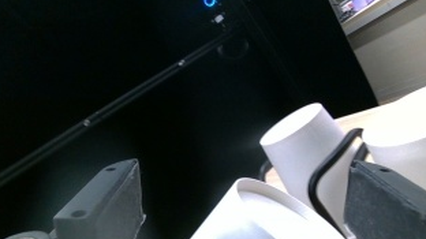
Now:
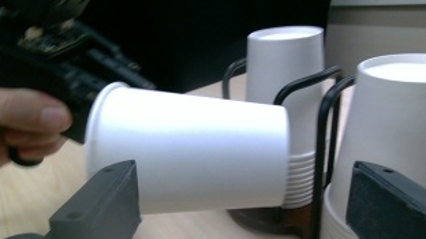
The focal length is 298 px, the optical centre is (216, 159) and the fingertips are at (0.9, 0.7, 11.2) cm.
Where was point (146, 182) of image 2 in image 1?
out of view
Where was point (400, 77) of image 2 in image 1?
[406, 137]
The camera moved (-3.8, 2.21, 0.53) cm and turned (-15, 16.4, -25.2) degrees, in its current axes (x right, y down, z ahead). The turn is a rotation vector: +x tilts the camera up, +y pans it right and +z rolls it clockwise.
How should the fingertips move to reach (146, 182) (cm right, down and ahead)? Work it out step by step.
In image 1: out of view, so can't triangulate
Depth by eye ≈ 13.4 cm
Right of the camera = (x − centre x) × depth / focal length = (146 − 216) × 13.4 / 298 = -3.1 cm
Down from the camera = (y − centre y) × depth / focal length = (182 − 159) × 13.4 / 298 = 1.0 cm
Offset = (right, down, depth) − fingertips = (-3.1, 1.0, 13.4) − (0.9, 0.7, 11.2) = (-4.0, 0.3, 2.2) cm
Between the fingers? no
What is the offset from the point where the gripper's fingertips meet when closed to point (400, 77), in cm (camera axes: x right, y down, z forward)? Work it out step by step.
In image 1: (406, 137)
Lens distortion: small
With the camera's turn undone = (406, 137) rotated by (15, -16.4, 25.2) degrees = (315, 124)
Shift in x = 315 − 400 = -85 px
Pixels from centre = 315 − 216 = 99 px
Depth = (focal length × move right − pixels from centre × move ahead) / shift = (298 × (-3.8) − 99 × 0.53) / (-85) = (-1132.4 − 52.47) / (-85) = -1184.87 / (-85) = 13.9 cm
Right of the camera = (x − centre x) × depth / focal length = (400 − 216) × 13.9 / 298 = 8.6 cm
Down from the camera = (y − centre y) × depth / focal length = (77 − 159) × 13.9 / 298 = -3.8 cm
Offset = (right, down, depth) − fingertips = (8.6, -3.8, 13.9) − (0.9, 0.7, 11.2) = (7.7, -4.5, 2.7) cm
Between the fingers? no
